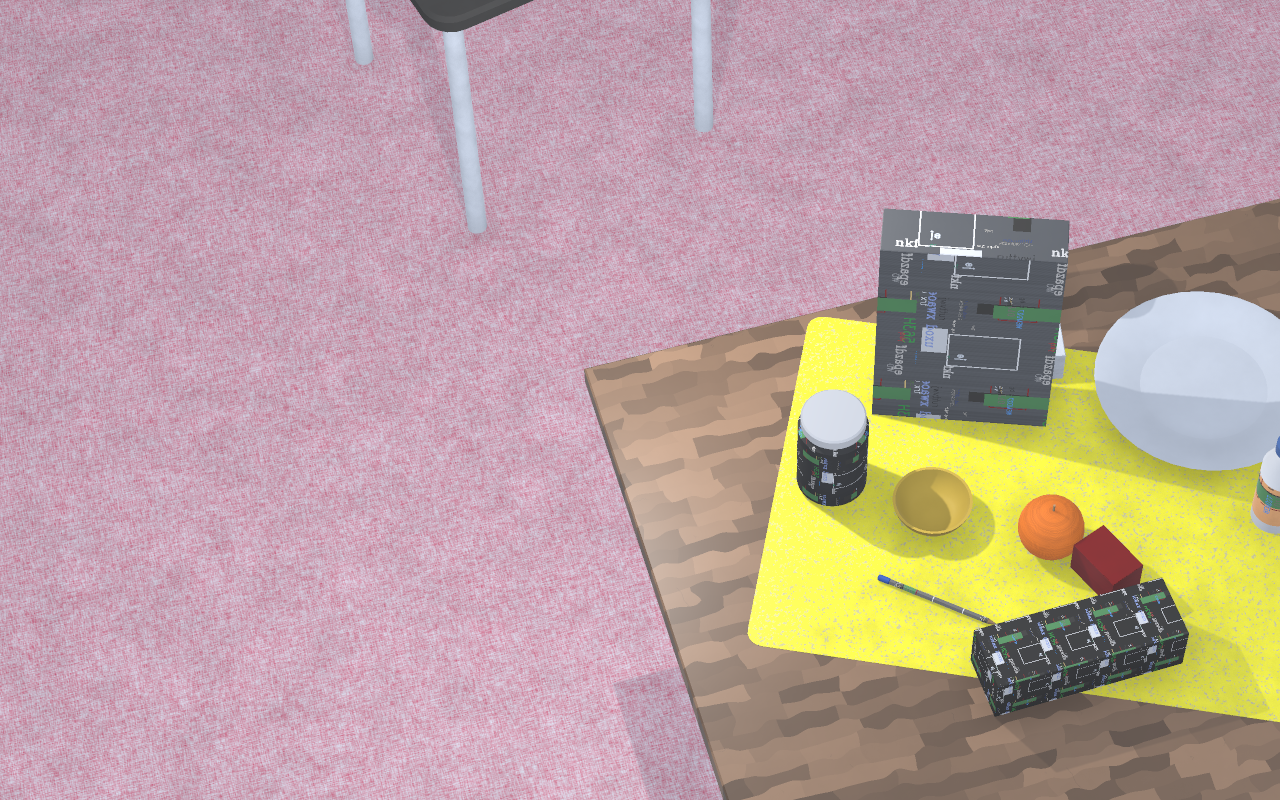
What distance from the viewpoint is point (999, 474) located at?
327.2 cm

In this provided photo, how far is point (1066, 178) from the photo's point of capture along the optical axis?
4.357 meters

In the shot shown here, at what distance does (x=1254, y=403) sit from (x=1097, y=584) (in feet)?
1.021

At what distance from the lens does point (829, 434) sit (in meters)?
3.159

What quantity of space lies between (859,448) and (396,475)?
3.548ft

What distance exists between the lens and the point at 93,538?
13.293 ft

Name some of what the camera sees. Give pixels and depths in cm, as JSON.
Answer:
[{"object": "box", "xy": [968, 316], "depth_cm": 315.7}, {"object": "pencil", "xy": [934, 599], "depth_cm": 317.5}]

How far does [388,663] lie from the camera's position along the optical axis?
3922 mm

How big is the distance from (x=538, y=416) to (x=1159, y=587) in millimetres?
1253

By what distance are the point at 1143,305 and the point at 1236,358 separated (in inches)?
4.73

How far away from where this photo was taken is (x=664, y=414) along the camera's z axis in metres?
3.334

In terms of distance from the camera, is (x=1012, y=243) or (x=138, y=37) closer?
(x=1012, y=243)

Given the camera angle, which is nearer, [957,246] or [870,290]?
[957,246]

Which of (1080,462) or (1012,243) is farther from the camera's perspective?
(1080,462)

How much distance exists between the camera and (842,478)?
3.206m

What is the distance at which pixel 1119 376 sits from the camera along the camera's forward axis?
10.920ft

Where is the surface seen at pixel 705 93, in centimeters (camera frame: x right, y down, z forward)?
(9.6, -44.9, 436.1)

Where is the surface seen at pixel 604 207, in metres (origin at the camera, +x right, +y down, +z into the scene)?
(-0.052, -0.282, 4.355)
